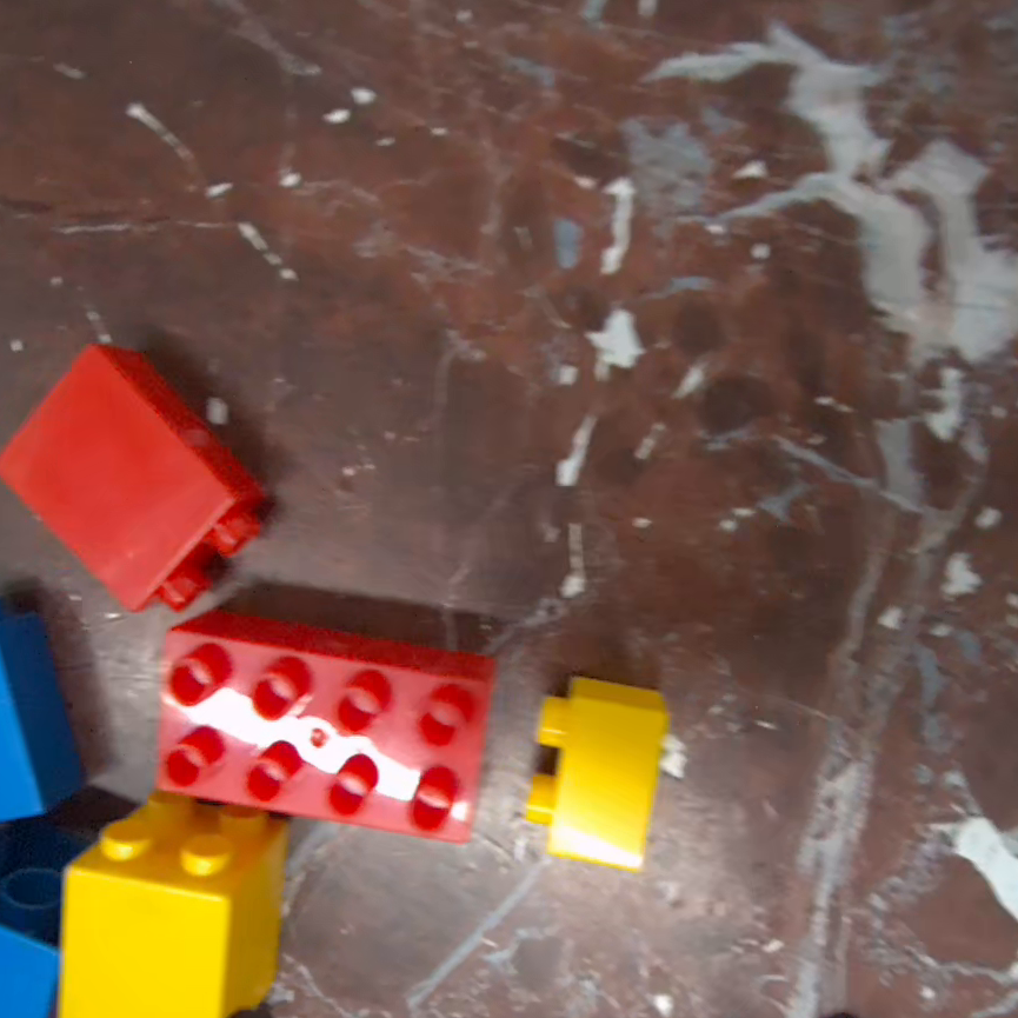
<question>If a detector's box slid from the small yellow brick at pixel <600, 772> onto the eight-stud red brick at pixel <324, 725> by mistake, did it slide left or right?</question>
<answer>Left.</answer>
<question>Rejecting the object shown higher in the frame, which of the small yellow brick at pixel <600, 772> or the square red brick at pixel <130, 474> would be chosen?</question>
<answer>The small yellow brick.</answer>
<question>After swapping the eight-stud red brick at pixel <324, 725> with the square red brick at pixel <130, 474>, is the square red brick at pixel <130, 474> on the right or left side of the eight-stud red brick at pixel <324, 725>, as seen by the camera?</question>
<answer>Right.</answer>
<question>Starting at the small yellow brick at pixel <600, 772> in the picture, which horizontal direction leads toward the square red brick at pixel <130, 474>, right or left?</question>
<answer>Left.</answer>
